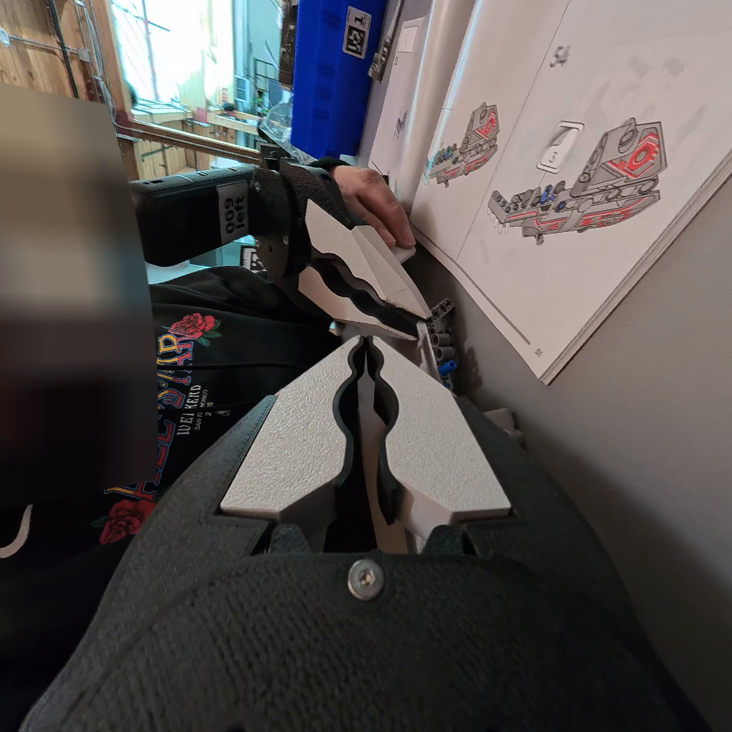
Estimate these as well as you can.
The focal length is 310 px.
<question>Along the viewing direction, how far away is the surface at (x=182, y=92)? (in centimeters) No need to be exact. Spell it out.</question>
<answer>Four hundred sixty-nine centimetres</answer>
<question>Please identify which of the surface at (x=29, y=562) and the surface at (x=703, y=527) is nearest the camera.</question>
<answer>The surface at (x=703, y=527)</answer>
<question>30 centimetres: is the surface at (x=392, y=329) farther than that from the camera?</question>
<answer>No</answer>
<question>Estimate depth: the surface at (x=2, y=640). (in centimeters) No need to be exact. Spell it out.</question>
<answer>Twenty-one centimetres</answer>
